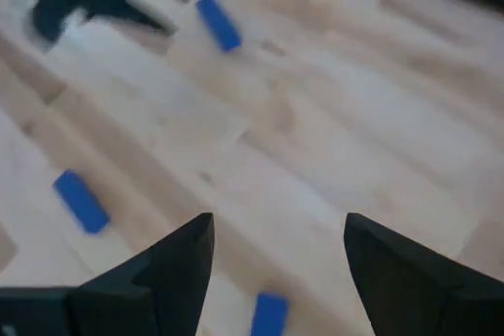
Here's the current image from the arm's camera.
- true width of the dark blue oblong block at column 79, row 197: 1.1 in
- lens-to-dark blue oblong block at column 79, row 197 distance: 12.8 in
